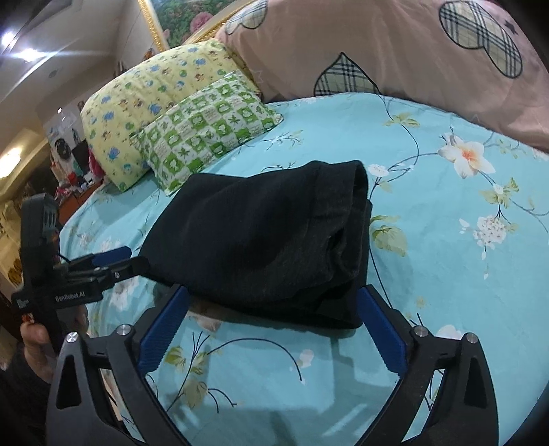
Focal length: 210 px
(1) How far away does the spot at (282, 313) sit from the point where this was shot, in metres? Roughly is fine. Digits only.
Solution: 0.18
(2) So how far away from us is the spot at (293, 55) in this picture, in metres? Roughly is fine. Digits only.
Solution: 0.41
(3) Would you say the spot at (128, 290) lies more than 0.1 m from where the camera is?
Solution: Yes
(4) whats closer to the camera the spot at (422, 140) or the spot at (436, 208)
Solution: spot at (436, 208)
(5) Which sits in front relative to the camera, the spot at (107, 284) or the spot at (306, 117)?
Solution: spot at (107, 284)
